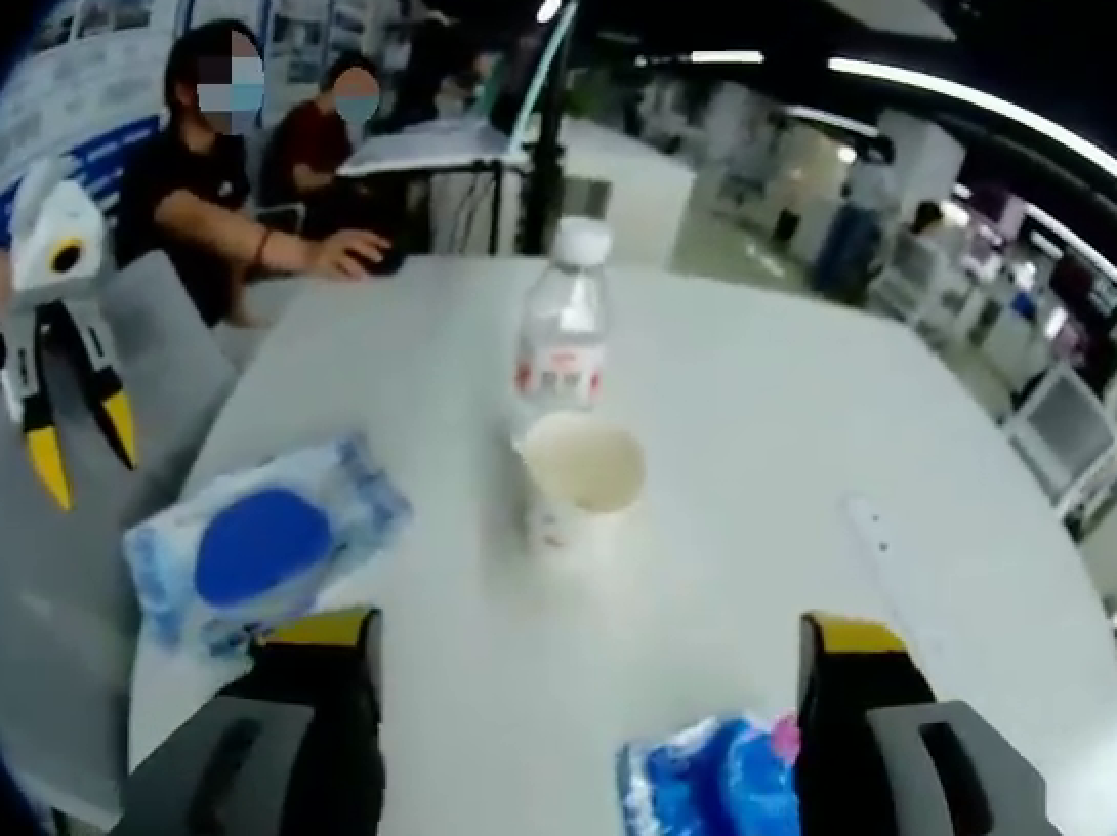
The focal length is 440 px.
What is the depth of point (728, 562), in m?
0.290
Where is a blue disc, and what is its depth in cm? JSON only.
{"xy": [267, 539], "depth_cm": 21.8}
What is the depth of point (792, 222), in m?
3.709
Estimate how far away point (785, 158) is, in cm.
356.3
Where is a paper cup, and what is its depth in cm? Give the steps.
Pixel: (583, 460)
Endpoints: (576, 413), (590, 553)
Size in pixels = √((590 - 576)² + (553 - 413)²) = 141 px
True size ≈ 8.2 cm
Depth = focal length · true size / size in pixels = 440 · 8.2 / 141 = 25.6 cm
